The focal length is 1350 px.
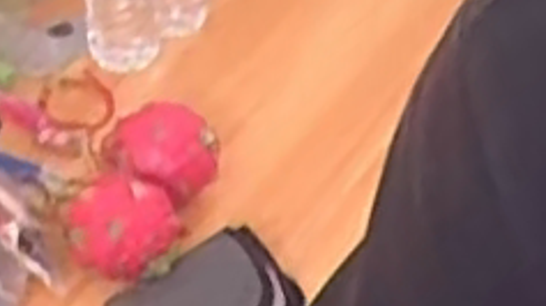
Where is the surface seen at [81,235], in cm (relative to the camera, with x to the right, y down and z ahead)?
(-14.2, 6.2, 100.3)

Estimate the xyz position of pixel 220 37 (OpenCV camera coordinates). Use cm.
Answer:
(-5.1, -11.0, 129.2)

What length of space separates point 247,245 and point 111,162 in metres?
0.128

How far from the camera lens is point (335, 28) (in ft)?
4.214

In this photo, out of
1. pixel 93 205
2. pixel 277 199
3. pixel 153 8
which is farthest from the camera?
pixel 153 8

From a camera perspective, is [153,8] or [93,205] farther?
[153,8]

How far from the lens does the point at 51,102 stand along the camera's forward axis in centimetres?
119.9

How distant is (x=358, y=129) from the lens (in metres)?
1.140

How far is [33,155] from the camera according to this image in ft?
3.805

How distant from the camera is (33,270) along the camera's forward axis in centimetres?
100.0

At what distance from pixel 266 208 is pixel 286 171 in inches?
1.85

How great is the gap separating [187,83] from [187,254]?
0.860 ft

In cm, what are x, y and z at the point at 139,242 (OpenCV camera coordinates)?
(-9.7, 6.5, 97.6)

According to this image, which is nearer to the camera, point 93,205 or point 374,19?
point 93,205

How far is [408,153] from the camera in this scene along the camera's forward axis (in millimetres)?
373

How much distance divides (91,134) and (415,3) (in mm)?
346

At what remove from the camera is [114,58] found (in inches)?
48.32

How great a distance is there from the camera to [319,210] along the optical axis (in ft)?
3.533

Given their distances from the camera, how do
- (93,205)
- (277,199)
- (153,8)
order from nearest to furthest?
(93,205) → (277,199) → (153,8)

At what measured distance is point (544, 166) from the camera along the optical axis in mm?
303

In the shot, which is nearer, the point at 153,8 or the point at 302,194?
the point at 302,194

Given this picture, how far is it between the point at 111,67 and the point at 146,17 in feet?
0.187

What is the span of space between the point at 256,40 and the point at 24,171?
0.930 feet
